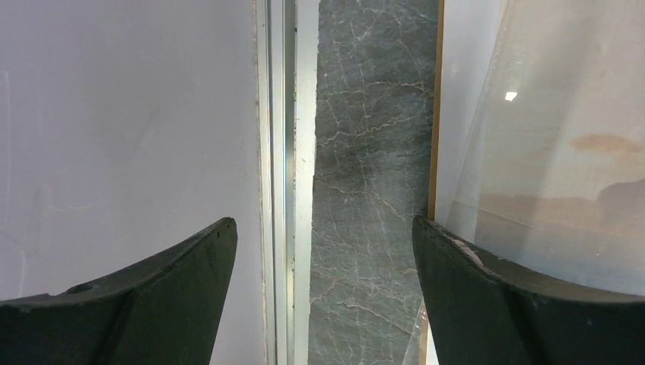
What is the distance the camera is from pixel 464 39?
0.12 meters

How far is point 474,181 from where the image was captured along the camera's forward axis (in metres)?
0.13

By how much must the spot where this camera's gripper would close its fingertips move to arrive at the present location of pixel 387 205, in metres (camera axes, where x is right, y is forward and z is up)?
(0.031, 0.009, 0.008)

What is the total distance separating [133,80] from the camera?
0.557 feet

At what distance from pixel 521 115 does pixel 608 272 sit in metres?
0.06

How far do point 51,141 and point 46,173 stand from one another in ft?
0.05

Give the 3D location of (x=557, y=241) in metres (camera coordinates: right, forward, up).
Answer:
(0.085, 0.121, -0.021)

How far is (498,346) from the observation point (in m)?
0.07

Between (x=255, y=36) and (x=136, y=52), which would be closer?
(x=136, y=52)

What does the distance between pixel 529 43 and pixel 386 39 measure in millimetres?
51

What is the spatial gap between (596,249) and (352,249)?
10.4 centimetres

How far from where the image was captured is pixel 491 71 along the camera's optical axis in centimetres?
11.6

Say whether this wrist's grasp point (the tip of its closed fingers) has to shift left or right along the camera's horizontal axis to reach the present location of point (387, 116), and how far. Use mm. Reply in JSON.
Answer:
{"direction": "right", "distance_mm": 28}

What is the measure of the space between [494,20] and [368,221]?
0.327 ft

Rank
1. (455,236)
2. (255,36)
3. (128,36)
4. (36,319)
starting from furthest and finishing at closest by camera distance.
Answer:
(255,36) → (128,36) → (455,236) → (36,319)

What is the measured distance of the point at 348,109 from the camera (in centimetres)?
15.3

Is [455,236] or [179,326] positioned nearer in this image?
[179,326]

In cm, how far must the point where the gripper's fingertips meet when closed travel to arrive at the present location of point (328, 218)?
3.1

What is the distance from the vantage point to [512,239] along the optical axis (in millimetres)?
129

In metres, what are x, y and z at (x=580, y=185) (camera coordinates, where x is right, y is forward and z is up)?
(0.087, 0.111, -0.001)

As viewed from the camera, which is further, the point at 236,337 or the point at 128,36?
the point at 236,337

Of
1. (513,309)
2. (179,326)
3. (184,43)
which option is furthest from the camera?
(184,43)

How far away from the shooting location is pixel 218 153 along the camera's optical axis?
9.09 inches

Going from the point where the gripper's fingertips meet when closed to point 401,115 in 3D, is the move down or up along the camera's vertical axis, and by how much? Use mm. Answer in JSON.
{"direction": "up", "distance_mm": 48}

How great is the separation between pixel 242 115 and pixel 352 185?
118 mm

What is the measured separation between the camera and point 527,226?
0.410ft

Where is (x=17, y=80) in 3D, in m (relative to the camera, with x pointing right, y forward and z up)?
(-0.125, 0.132, 0.042)
